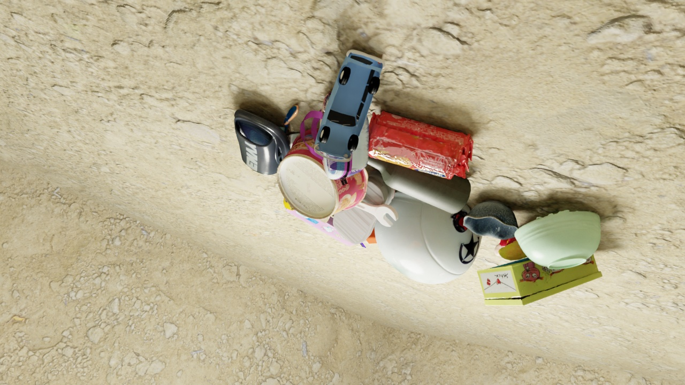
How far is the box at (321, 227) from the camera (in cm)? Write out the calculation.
Opposite edges: (289, 208), (353, 245)
True size ≈ 20.2 cm
Size in the image = sqrt((353 - 289)^2 + (245 - 208)^2) = 74 px
Focal length ≈ 490 px
Depth = focal length * true size / size in the image = 490 * 20.2 / 74 = 133.8 cm
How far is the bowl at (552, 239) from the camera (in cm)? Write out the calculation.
Opposite edges: (519, 245), (600, 224)
True size ≈ 15.5 cm
Size in the image = sqrt((600 - 519)^2 + (245 - 224)^2) = 84 px
Depth = focal length * true size / size in the image = 490 * 15.5 / 84 = 90.4 cm
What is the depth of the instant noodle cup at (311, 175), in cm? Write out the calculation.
Opposite edges: (280, 163), (358, 204)
True size ≈ 16.7 cm
Size in the image = sqrt((358 - 280)^2 + (204 - 163)^2) = 88 px
Depth = focal length * true size / size in the image = 490 * 16.7 / 88 = 93.0 cm
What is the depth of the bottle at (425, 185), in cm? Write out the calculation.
Opposite edges: (367, 163), (470, 185)
True size ≈ 19.2 cm
Size in the image = sqrt((470 - 367)^2 + (185 - 163)^2) = 105 px
Depth = focal length * true size / size in the image = 490 * 19.2 / 105 = 89.6 cm
